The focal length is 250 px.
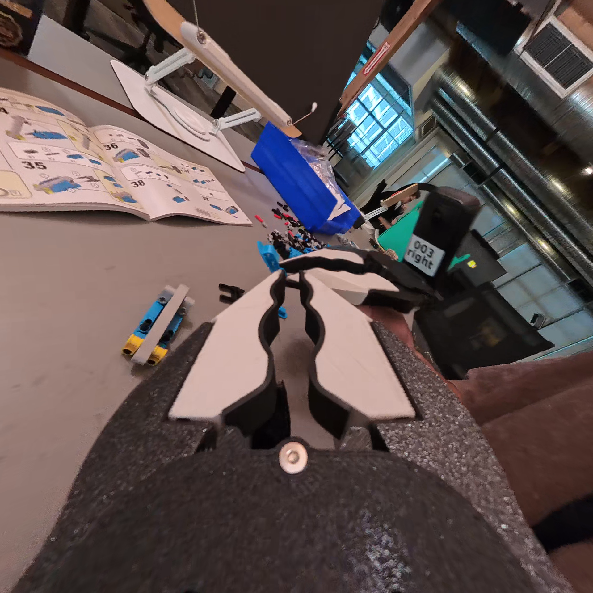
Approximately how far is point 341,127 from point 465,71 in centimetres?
247.3

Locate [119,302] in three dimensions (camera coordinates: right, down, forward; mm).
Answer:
(-130, 4, 183)

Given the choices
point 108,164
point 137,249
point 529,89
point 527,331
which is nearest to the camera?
point 137,249

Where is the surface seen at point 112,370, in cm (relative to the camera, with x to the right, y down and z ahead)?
(-11.4, 4.6, 15.5)

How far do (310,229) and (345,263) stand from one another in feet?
1.344

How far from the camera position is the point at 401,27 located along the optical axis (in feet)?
11.206

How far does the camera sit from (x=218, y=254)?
303 millimetres

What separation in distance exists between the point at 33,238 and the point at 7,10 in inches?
10.04

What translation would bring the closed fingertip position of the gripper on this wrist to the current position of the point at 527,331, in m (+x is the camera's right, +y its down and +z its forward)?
(1.103, 0.180, 1.033)

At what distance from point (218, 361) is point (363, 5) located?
2.269ft

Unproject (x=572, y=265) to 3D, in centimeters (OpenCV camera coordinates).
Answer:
(506.3, -56.9, 456.4)

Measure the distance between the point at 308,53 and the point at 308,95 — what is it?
0.194 ft

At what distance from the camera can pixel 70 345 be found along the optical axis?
0.483 feet

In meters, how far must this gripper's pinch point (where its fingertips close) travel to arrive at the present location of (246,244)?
0.233

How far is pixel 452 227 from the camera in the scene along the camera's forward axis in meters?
0.218

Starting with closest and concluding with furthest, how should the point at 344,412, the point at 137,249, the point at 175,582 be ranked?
the point at 175,582 < the point at 344,412 < the point at 137,249

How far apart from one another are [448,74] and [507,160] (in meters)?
1.836

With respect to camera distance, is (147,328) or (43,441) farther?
(147,328)

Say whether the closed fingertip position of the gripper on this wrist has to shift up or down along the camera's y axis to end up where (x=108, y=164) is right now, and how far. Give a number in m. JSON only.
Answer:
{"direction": "up", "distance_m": 0.116}

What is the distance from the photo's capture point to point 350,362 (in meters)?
0.079

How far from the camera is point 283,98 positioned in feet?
1.460

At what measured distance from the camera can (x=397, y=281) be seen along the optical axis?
22.5 centimetres

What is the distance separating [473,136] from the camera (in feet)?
15.733

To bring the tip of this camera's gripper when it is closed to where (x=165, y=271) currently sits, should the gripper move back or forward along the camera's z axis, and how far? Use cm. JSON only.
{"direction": "forward", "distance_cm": 7.7}

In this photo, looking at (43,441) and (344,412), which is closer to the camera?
(344,412)

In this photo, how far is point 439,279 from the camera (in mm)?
252

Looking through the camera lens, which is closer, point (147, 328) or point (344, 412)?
point (344, 412)
